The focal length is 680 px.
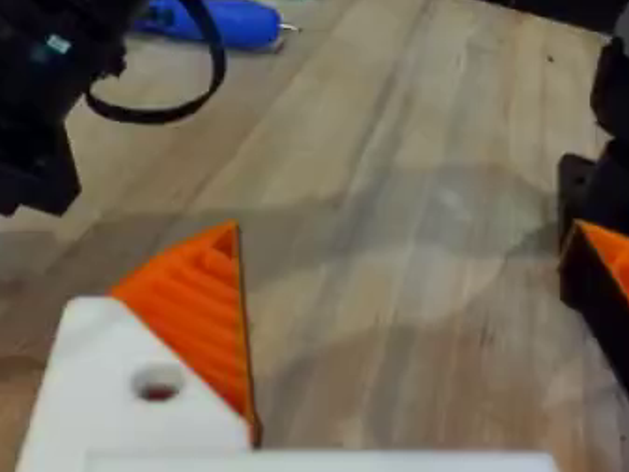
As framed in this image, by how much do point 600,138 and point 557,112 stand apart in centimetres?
4.9

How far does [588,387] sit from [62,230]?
0.318 metres

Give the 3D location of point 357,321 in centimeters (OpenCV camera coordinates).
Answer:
(2.4, 4.9, 39.7)

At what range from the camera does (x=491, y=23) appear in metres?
0.865

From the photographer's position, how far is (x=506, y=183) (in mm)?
560

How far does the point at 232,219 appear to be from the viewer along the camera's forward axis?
445 millimetres

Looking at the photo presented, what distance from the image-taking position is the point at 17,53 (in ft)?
0.708

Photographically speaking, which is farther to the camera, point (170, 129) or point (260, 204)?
point (170, 129)

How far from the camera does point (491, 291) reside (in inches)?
17.63

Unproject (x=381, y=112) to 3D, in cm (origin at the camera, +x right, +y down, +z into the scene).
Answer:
(5.9, -11.0, 61.0)

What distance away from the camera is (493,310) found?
433 mm

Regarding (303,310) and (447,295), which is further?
(447,295)

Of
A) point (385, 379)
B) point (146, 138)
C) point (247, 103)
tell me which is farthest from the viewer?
point (247, 103)

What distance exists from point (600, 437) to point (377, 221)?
18.9 centimetres

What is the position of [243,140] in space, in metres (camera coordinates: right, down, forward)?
(-0.056, -0.074, 0.524)

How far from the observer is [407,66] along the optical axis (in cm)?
70.6

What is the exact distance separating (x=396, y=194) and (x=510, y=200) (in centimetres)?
9.5

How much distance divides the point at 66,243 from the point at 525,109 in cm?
47.4

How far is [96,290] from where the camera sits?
369 mm

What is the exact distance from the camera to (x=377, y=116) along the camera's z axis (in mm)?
606

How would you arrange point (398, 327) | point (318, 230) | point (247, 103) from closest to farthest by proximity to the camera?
point (398, 327) → point (318, 230) → point (247, 103)

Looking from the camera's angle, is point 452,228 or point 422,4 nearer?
point 452,228

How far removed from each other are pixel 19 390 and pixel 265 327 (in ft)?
0.434
